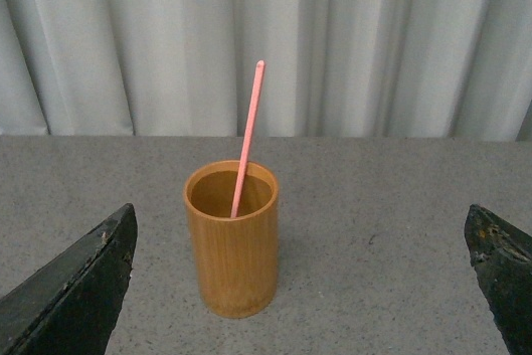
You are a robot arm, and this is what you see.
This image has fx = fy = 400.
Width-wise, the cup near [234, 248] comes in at 3.0 inches.
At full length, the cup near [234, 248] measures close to 5.8 inches.
